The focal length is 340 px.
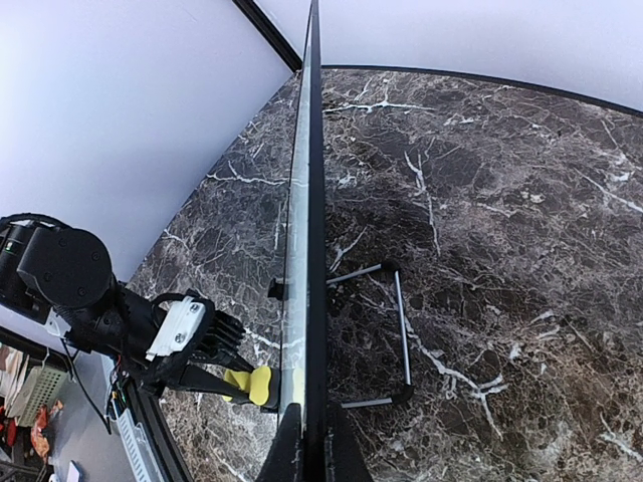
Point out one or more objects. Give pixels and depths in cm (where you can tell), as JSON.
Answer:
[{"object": "eraser", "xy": [249, 385], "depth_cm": 30.8}, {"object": "wire stand", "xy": [404, 337]}]

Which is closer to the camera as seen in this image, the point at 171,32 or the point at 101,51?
the point at 101,51

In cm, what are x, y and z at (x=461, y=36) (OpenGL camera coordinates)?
(22.3, 30.6, -41.9)

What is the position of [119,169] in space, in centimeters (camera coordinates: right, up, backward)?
(-43.2, 16.2, -67.5)

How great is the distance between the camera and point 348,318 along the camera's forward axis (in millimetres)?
375

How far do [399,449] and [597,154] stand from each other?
0.375 m

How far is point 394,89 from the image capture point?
0.536 m

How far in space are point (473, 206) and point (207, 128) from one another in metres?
0.642

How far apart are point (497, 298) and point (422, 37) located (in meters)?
0.429

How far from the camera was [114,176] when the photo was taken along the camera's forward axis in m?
0.673

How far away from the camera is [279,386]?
0.299m

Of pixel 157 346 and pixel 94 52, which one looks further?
pixel 94 52

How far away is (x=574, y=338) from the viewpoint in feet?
0.758

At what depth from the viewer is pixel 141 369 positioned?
257mm

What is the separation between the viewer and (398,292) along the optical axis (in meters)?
0.354

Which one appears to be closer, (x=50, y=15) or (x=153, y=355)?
(x=153, y=355)

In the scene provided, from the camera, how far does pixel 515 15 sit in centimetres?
32.0

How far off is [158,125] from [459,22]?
0.637m
